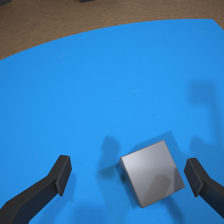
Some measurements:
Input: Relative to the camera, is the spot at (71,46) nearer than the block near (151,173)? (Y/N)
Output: N
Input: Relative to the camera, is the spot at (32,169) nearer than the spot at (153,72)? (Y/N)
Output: Y
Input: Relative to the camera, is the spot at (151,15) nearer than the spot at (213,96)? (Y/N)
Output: N
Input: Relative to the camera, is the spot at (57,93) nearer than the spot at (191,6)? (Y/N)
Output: Y
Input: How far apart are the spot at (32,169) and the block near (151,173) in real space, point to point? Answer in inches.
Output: 5.8 inches
